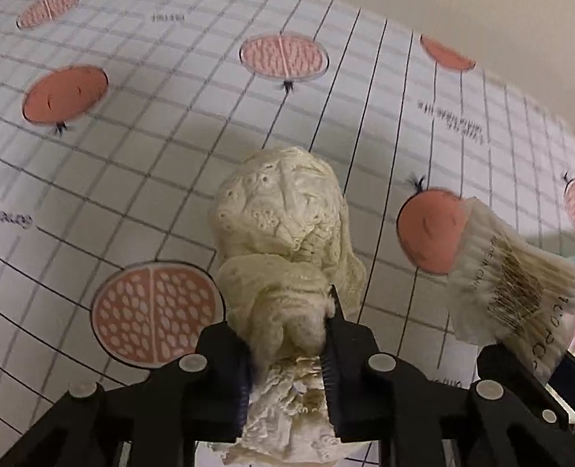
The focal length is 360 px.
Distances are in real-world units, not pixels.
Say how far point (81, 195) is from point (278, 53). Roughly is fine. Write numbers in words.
Nineteen centimetres
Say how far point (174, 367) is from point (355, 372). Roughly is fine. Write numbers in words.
Four centimetres
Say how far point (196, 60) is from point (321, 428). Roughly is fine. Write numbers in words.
Twenty-six centimetres
